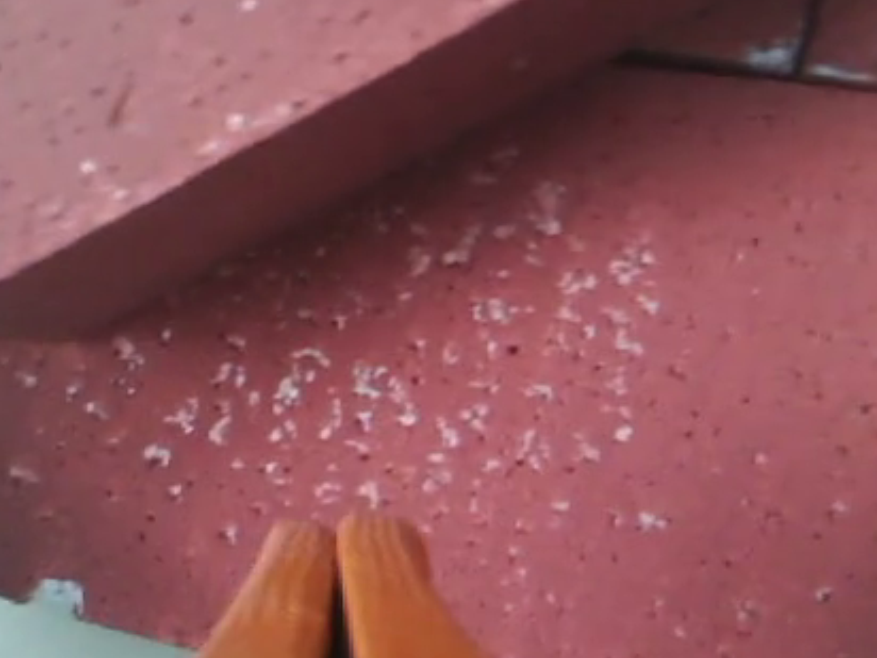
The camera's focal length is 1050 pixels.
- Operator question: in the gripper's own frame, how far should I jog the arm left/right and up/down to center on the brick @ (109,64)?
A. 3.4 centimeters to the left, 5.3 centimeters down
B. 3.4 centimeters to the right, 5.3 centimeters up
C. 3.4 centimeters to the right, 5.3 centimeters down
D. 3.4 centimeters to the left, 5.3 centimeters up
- D
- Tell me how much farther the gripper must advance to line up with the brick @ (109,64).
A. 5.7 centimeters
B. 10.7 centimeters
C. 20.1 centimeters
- A
